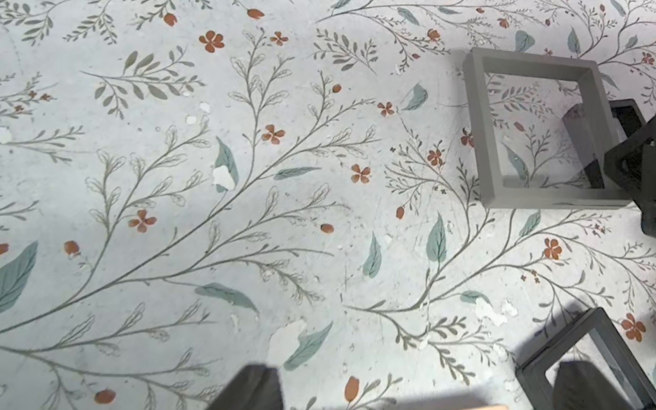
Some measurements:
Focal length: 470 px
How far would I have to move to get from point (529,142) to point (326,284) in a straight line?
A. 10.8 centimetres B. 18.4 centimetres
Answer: B.
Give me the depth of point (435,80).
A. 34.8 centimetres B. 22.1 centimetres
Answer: A.
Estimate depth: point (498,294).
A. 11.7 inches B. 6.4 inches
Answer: A.
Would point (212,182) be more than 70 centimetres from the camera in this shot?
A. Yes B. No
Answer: B.
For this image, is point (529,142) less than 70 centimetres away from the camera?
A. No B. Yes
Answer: B.
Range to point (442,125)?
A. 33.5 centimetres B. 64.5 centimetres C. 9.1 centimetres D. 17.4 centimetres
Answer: A.
